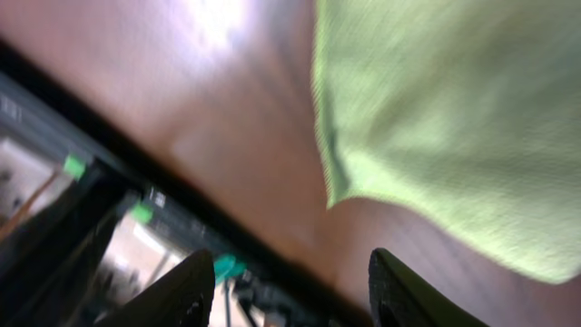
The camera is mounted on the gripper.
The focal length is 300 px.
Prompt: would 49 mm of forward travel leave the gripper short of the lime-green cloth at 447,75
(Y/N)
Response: Y.

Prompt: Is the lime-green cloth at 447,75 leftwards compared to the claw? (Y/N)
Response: N.

